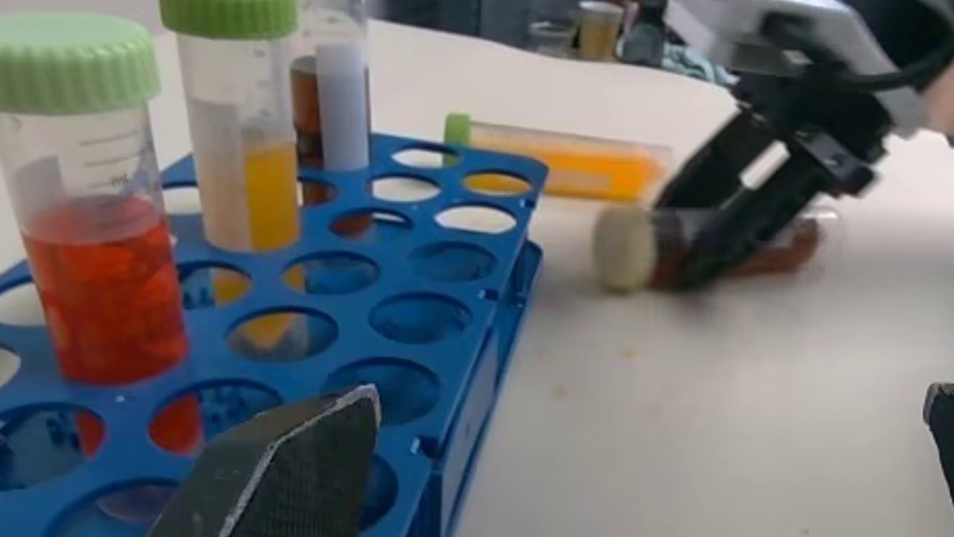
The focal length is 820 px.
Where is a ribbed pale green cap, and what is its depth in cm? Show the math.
Position in the image: (206, 3)
Opposite edges: (160, 4), (295, 4)
Span in the image = 295 - 160 = 135 px
Real span ≈ 3.3 cm
Depth = focal length × real span / span in the image = 820 × 3.3 / 135 = 20.0 cm
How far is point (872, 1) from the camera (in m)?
0.298
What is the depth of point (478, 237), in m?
0.269
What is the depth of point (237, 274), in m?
0.238
